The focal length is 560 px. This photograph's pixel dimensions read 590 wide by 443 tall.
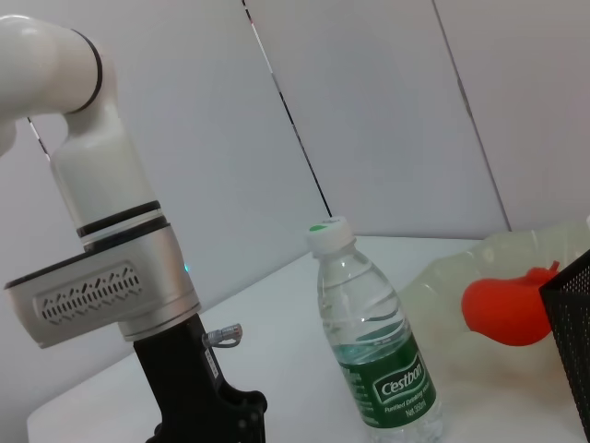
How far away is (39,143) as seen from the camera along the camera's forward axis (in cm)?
83.3

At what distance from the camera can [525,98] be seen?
0.622 meters

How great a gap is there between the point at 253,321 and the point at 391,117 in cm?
35.8

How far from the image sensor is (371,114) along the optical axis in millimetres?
845

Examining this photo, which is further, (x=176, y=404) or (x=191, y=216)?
(x=191, y=216)

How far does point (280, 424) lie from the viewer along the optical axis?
0.516 meters

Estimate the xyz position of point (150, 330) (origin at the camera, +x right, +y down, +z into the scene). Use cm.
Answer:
(-9.3, 6.7, 34.7)

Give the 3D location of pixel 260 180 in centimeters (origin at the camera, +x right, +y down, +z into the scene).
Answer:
(-7.3, -7.6, 100.2)

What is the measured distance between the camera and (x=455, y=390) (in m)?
0.459

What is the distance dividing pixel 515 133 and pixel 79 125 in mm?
491

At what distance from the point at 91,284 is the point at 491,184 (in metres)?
0.536

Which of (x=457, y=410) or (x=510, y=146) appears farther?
(x=510, y=146)

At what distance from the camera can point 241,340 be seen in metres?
0.755

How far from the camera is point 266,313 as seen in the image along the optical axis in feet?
2.679

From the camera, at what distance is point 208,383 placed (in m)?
0.352

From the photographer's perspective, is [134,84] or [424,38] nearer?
[424,38]

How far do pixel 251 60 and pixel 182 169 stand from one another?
231 mm
